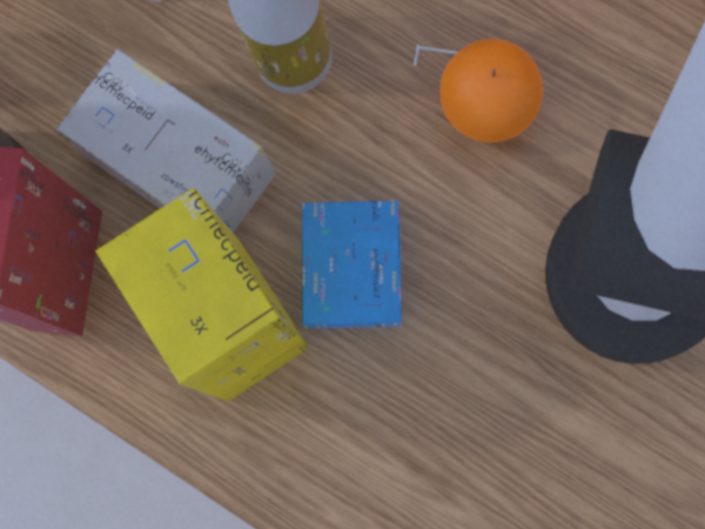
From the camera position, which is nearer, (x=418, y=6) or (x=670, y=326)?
(x=670, y=326)

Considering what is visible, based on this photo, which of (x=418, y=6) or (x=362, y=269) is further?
(x=418, y=6)

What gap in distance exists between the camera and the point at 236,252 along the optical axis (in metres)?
0.698

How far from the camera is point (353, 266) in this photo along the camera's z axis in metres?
0.830

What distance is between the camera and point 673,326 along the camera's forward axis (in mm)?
798

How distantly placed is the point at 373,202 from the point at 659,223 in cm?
26.8

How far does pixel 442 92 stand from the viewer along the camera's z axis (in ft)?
2.724

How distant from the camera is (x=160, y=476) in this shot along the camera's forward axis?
58.43 inches

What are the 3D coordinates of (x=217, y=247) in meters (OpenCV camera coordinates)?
(-0.078, -0.010, 0.697)

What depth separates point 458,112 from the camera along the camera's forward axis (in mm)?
818

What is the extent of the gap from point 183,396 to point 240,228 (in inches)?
4.99

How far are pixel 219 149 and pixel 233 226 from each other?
0.243 feet

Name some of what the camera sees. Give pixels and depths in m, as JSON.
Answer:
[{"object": "bottle", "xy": [281, 22], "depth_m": 0.759}, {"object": "box", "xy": [17, 241], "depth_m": 0.716}]

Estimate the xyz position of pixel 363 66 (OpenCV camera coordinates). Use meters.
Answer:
(0.008, -0.147, 0.882)

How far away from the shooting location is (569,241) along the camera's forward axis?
813 mm

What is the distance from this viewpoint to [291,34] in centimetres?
77.2

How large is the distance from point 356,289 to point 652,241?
0.253 meters
